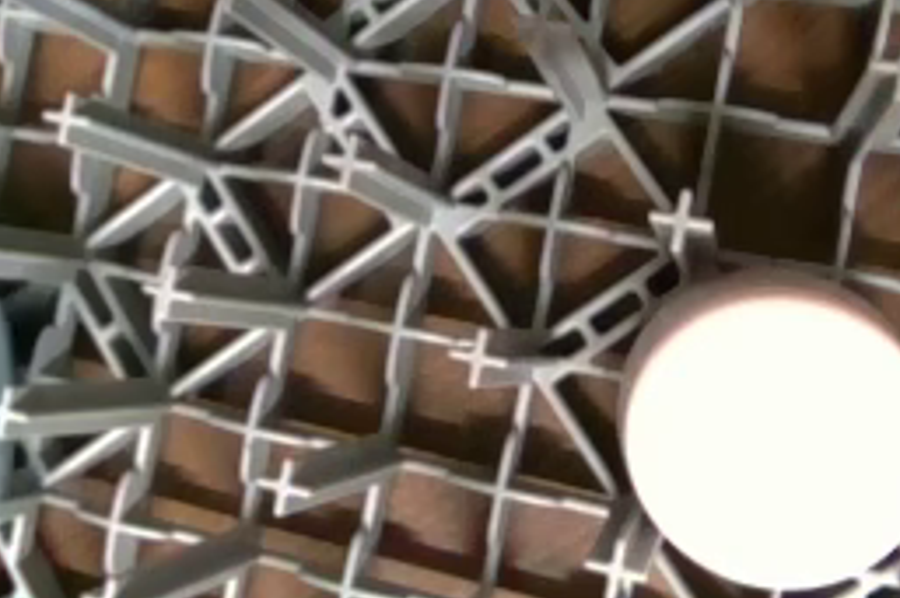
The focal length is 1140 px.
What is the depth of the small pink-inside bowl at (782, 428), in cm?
21.3
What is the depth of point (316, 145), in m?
0.339
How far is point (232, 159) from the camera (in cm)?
35.2
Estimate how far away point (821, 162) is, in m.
0.308
